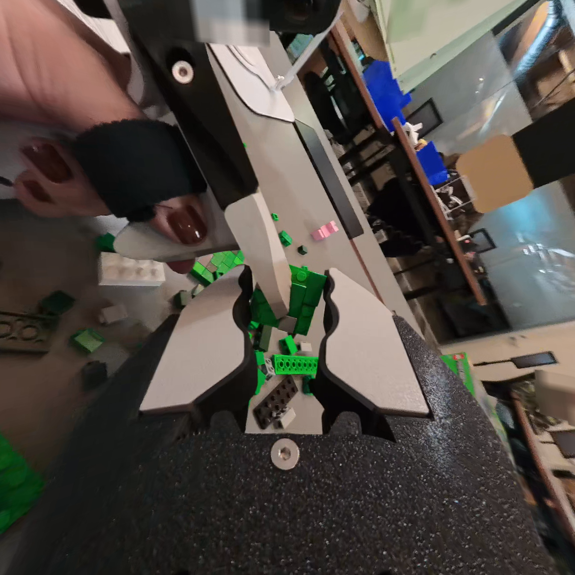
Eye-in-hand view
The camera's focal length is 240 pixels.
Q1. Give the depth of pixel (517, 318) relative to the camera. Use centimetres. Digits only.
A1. 316.1

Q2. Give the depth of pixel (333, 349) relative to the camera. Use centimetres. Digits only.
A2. 7.8

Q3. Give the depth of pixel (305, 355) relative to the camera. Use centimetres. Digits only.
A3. 24.4

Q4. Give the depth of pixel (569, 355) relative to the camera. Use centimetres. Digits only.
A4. 300.8

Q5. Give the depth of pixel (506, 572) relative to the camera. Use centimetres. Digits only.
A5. 3.6

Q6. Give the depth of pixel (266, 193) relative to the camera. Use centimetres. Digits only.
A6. 29.6

